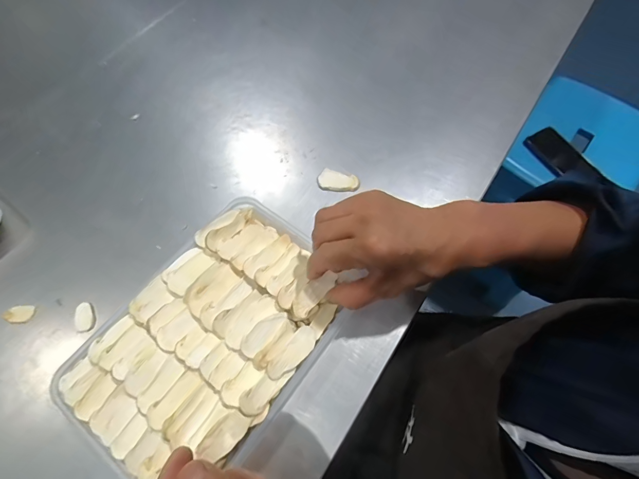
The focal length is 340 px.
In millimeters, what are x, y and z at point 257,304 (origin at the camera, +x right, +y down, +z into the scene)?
(-53, 56, 295)

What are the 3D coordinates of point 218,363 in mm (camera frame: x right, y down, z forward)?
(-81, 99, 274)

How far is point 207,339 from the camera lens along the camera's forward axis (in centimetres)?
28.3

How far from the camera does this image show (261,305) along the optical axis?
0.967 feet

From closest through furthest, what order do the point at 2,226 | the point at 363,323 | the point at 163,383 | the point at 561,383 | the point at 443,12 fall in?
the point at 561,383 → the point at 163,383 → the point at 363,323 → the point at 2,226 → the point at 443,12

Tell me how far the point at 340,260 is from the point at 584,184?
0.707ft

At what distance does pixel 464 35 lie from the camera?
39.08 inches

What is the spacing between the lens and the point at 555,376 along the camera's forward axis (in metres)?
0.194

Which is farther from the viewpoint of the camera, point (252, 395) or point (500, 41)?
point (500, 41)

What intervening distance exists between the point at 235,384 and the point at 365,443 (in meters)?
0.151

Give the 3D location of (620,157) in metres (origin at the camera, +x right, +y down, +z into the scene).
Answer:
(1.123, -0.308, 1.282)

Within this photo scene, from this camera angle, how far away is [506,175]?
722 mm

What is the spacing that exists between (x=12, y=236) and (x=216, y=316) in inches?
10.39

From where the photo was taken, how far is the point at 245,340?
277 millimetres

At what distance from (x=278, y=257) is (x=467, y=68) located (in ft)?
3.677

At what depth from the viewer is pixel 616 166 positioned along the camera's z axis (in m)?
1.336

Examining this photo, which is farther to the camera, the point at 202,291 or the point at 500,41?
the point at 500,41

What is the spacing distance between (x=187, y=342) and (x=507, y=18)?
110.9cm

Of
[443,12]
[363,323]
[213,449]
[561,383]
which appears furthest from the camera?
[443,12]

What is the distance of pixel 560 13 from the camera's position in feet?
2.985

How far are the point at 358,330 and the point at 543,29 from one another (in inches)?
43.62

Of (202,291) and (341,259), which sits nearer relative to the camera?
(341,259)

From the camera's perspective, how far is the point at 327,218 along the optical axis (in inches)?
10.73
